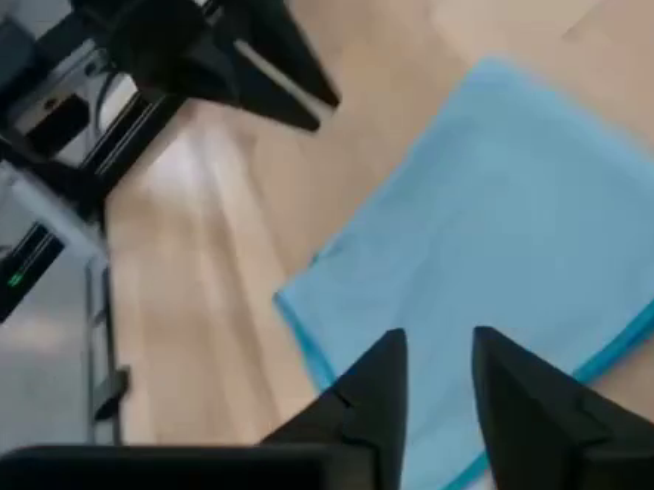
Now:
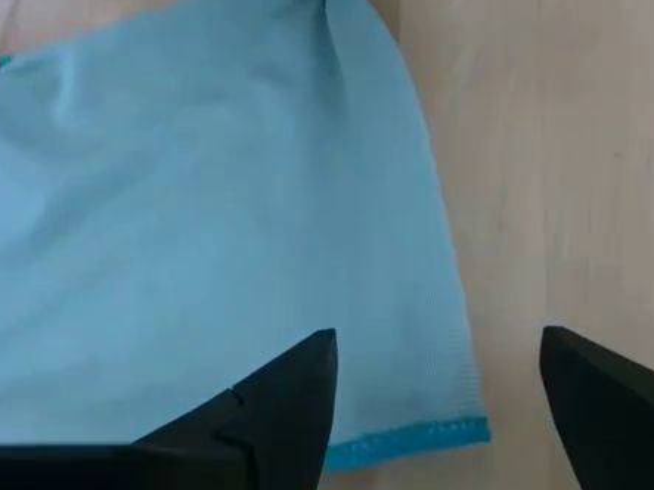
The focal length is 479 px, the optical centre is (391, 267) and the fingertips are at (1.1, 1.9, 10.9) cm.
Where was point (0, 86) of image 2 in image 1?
[322, 270]
